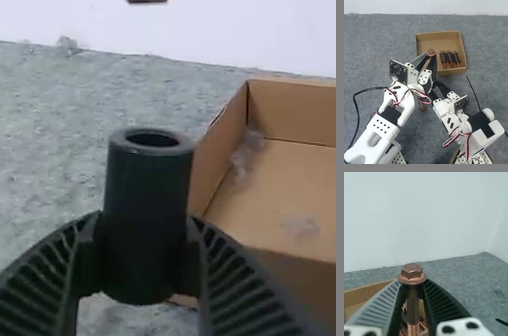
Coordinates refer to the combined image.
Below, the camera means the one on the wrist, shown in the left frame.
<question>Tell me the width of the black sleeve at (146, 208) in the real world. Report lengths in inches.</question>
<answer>0.7 in.</answer>
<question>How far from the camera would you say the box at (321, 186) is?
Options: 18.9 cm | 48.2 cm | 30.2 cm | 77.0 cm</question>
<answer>30.2 cm</answer>
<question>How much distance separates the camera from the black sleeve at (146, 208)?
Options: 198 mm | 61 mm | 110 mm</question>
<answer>110 mm</answer>
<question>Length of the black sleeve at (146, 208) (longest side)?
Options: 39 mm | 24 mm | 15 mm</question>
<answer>39 mm</answer>
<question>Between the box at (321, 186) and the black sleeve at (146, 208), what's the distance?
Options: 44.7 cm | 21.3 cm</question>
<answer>21.3 cm</answer>
